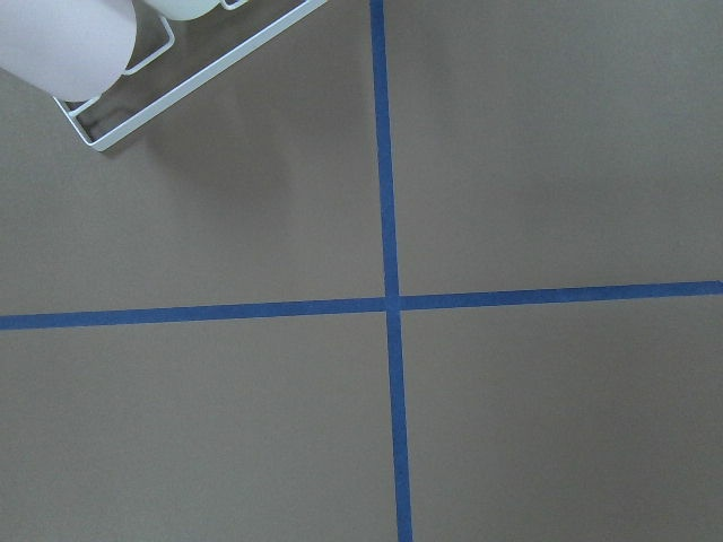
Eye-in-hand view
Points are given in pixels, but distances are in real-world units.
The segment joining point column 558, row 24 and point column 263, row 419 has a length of 36cm.
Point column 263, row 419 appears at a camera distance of 37cm.
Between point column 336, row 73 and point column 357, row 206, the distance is 10cm.
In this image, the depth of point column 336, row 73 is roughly 38cm.
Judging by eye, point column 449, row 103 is 38cm from the camera.
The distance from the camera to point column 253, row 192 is 38cm.
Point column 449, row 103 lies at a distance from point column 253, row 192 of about 16cm.
